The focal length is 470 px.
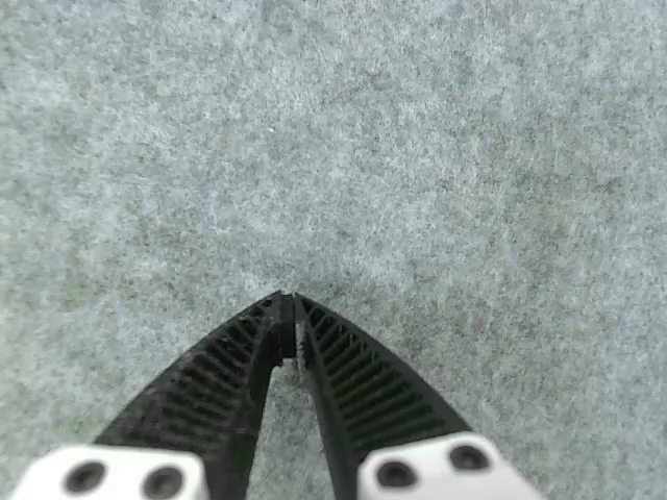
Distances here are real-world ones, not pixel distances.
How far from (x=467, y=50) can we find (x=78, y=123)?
126mm

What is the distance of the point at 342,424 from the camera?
0.089 meters

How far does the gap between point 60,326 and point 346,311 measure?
0.084m

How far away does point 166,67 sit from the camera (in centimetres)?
14.4

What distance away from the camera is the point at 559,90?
165mm

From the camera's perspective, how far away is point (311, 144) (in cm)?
15.2

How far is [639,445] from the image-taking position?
0.161m

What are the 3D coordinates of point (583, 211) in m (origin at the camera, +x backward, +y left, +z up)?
(-0.163, -0.088, 0.011)

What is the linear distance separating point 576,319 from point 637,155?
62 millimetres

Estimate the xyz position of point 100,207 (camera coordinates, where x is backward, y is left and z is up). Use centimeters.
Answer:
(-14.0, 6.7, 1.0)

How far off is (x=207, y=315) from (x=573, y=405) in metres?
0.124

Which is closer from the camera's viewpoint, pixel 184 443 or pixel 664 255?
pixel 184 443

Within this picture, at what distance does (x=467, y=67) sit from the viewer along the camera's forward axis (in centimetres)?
16.1

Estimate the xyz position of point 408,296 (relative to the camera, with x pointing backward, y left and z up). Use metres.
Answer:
(-0.152, -0.026, -0.017)

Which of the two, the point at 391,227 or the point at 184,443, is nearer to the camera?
the point at 184,443

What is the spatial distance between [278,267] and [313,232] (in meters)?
0.015

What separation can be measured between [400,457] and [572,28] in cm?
16.1

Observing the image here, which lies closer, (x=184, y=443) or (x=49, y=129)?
(x=184, y=443)

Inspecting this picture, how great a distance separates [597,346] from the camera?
161mm

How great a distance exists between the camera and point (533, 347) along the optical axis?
15.8 cm

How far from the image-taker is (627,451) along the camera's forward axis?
160mm
